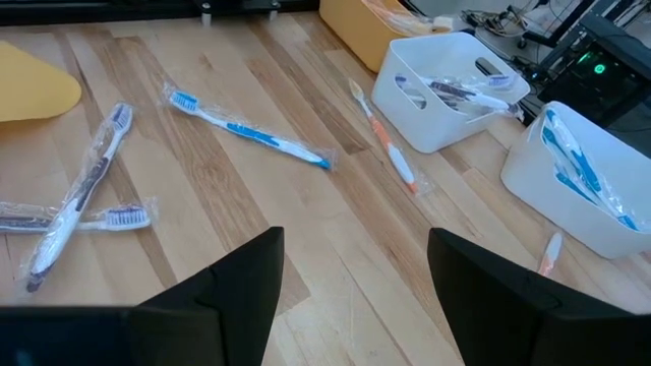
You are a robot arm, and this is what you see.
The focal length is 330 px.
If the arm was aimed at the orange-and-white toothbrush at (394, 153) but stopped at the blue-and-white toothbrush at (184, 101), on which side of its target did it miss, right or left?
Left.

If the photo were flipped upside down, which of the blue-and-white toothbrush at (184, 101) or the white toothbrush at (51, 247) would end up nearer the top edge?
The white toothbrush.

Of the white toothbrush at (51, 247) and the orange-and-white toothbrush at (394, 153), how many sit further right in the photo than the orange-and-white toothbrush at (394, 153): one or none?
None.

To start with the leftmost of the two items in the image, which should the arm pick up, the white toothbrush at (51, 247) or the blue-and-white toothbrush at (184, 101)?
The white toothbrush.

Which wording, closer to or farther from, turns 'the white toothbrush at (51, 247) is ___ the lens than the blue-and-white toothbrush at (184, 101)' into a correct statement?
Closer to.

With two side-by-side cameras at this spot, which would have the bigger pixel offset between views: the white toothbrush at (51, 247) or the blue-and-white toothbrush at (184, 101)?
The white toothbrush.

